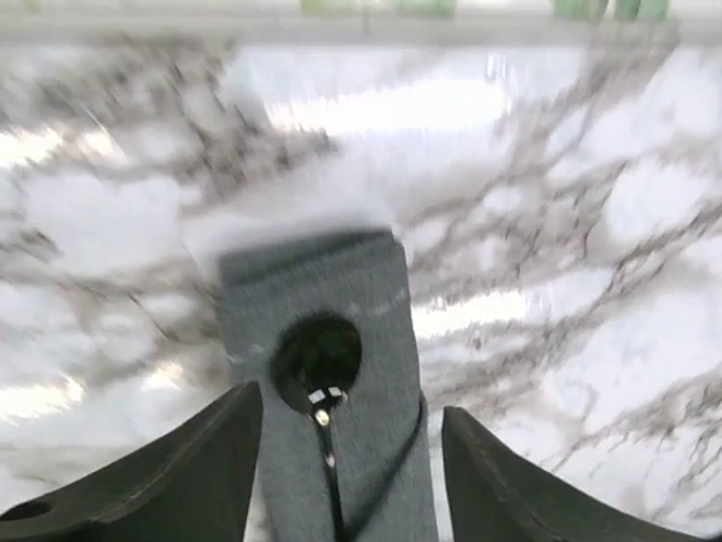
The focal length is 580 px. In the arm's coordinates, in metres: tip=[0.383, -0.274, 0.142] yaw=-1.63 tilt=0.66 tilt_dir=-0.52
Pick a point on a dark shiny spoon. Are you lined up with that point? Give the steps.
Dark shiny spoon: at (317, 363)
Spot straight below the gripper: (278, 333)
Gap right in the picture ≈ 0.016 m
Gap up in the picture ≈ -0.015 m
Picture right, in the arm's axes = (cos(yaw), sin(yaw)) = (cos(-1.63), sin(-1.63)) = (-0.059, -0.998)
Picture up, in the arm's axes = (-sin(yaw), cos(yaw)) = (0.998, -0.059)
Move = gap right × picture right + gap up × picture up = 0.016 × (-0.059, -0.998) + (-0.015) × (0.998, -0.059) = (-0.016, -0.015) m
Goal = tip + move = (0.383, -0.274) + (-0.016, -0.015) = (0.367, -0.289) m
Distance to move = √((-0.016)² + (-0.015)²) = 0.022 m
Lined up (within 0.02 m)? 0.022 ≥ 0.02, so no
